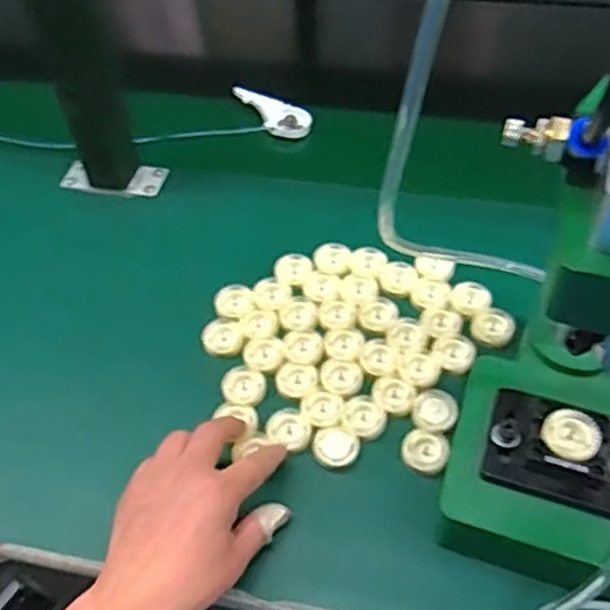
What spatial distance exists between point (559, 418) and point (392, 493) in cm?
12.5

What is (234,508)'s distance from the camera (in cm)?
42.5

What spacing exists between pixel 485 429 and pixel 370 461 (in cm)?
8.8

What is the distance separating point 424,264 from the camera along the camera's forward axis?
0.615 m

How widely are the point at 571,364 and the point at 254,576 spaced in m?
0.264

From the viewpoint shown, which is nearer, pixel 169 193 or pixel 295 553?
pixel 295 553

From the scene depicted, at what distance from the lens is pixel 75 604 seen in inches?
15.73

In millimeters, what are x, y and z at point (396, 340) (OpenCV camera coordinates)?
(72, 28, 562)

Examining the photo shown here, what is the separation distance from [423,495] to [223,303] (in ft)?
0.728

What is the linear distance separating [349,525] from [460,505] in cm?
8.1

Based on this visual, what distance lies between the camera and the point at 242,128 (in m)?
0.766

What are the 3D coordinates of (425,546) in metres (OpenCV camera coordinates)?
(0.080, 0.160, 0.478)

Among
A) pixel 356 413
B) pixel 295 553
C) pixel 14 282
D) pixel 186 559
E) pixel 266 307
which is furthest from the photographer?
pixel 14 282

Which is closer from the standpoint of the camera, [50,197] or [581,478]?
[581,478]

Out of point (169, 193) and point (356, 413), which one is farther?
point (169, 193)

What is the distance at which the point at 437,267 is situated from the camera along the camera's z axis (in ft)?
2.016

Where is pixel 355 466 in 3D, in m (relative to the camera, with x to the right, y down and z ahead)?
(0.035, 0.114, 0.504)

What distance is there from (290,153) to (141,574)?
0.482 metres

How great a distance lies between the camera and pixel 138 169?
709 millimetres

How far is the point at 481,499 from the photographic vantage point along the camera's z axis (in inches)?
17.62

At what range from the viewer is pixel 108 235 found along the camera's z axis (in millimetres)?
695

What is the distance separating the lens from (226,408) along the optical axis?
1.731ft

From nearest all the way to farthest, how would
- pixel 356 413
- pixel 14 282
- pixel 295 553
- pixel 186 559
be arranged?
pixel 186 559
pixel 295 553
pixel 356 413
pixel 14 282
